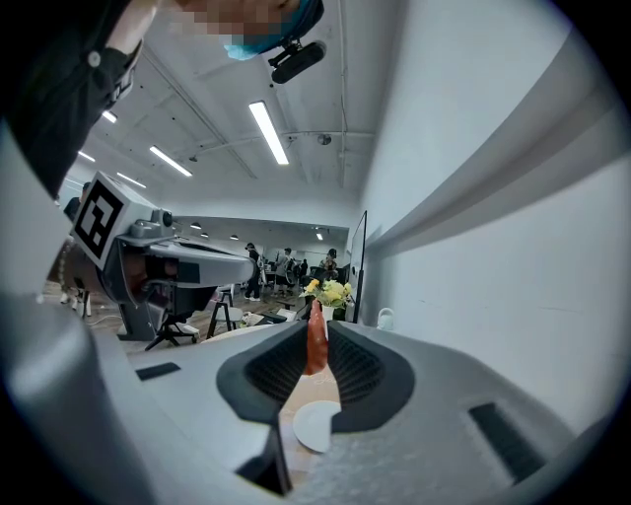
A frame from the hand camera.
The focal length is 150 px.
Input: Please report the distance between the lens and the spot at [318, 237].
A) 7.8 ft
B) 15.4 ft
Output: B
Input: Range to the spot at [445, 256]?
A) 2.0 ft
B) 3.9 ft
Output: A
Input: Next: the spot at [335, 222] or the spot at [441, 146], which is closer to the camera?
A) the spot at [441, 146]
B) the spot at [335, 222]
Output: A
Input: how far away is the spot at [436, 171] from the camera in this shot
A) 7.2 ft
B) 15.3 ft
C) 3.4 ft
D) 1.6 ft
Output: D
